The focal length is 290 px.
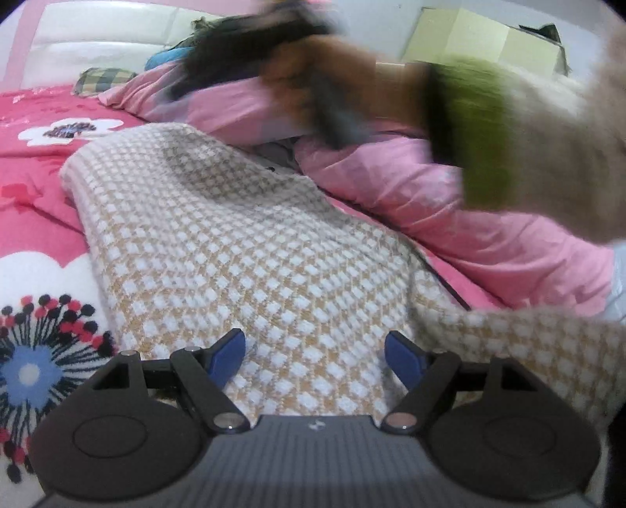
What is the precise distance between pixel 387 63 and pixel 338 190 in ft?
0.890

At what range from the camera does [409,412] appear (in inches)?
2.46

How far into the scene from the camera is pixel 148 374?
0.266 ft

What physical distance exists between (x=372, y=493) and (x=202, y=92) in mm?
552

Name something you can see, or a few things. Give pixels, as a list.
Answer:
- bright pink floral quilt [35,188]
- green plush cuff [481,133]
- tan-and-white checked woven garment [243,250]

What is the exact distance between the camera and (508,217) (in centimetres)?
33.0

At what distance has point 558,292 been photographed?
12.78 inches

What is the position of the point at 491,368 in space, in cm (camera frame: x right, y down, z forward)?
(5.7, 3.4, 7.7)

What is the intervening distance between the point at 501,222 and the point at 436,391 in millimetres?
355

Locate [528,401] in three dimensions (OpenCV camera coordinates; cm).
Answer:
(5.8, 3.7, 5.6)

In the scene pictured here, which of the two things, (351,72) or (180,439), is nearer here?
(180,439)

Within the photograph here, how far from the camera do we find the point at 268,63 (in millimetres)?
190

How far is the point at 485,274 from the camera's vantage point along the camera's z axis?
360 mm

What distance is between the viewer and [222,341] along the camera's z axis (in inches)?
4.33

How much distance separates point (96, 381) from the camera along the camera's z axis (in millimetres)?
66

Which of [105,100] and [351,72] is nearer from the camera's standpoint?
[351,72]

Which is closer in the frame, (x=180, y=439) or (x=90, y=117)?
(x=180, y=439)

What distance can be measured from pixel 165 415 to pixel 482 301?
1.257ft
